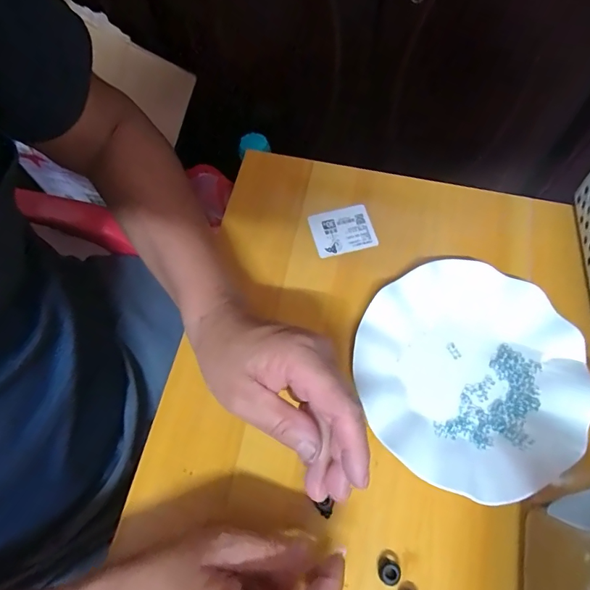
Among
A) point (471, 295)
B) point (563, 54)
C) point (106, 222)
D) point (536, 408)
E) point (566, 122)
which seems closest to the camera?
point (536, 408)

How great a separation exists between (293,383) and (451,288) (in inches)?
7.59

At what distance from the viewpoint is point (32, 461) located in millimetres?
303

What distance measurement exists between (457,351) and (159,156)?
310mm

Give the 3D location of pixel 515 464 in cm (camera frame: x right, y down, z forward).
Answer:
(16.4, 12.6, 32.0)

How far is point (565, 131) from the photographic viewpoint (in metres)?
0.659

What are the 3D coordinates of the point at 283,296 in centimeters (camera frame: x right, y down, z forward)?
(-1.1, 0.1, 39.4)

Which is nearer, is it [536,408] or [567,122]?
[536,408]

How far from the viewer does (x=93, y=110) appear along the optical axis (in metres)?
0.348

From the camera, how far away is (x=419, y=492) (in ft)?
1.071

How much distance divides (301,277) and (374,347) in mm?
96

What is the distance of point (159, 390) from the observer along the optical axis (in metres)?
0.429

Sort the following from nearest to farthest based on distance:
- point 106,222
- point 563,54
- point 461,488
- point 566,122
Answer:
1. point 461,488
2. point 106,222
3. point 563,54
4. point 566,122

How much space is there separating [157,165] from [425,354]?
0.285 m

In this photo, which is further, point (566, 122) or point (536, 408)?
point (566, 122)

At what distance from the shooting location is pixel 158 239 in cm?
34.3

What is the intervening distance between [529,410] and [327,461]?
0.591 ft

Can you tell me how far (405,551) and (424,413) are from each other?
3.95 inches

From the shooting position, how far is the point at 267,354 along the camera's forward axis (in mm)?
262

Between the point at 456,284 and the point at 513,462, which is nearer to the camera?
the point at 513,462

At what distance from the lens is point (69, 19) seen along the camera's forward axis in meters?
0.294

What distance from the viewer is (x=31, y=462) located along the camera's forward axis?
0.991 feet

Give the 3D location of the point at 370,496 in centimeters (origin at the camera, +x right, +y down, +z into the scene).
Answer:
(5.7, 15.4, 32.9)
